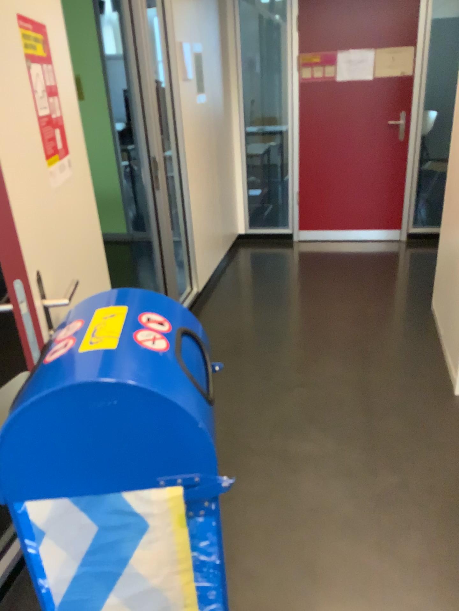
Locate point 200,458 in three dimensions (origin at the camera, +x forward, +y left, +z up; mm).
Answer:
(849, 47, -272)

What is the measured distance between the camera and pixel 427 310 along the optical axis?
10.8 ft

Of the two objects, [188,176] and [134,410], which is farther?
[188,176]

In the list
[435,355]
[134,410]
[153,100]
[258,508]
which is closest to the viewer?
[134,410]

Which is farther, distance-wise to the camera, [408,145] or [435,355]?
[408,145]

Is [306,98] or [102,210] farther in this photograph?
[102,210]

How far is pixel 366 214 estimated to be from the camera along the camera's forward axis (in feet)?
15.3

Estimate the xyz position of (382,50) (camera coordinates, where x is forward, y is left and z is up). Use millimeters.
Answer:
(4070, -1256, 2031)

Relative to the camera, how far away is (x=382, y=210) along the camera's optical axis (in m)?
4.60

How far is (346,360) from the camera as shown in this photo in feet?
9.20

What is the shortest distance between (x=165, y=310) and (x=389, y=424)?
160 cm

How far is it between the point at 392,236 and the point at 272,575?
365cm

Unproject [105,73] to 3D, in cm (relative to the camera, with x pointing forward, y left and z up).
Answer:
(467, 115, 211)

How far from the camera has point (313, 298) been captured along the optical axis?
142 inches

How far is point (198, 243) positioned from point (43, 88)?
92.8 inches

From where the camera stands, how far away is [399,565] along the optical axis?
5.35ft

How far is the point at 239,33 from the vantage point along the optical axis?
446cm

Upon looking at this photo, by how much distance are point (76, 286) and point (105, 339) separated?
0.77m

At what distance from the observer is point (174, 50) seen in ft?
10.1

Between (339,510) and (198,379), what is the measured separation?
117 centimetres

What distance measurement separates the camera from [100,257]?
1929 mm

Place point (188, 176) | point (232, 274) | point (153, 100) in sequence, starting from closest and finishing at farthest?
point (153, 100)
point (188, 176)
point (232, 274)

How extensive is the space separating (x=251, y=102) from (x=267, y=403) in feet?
11.3
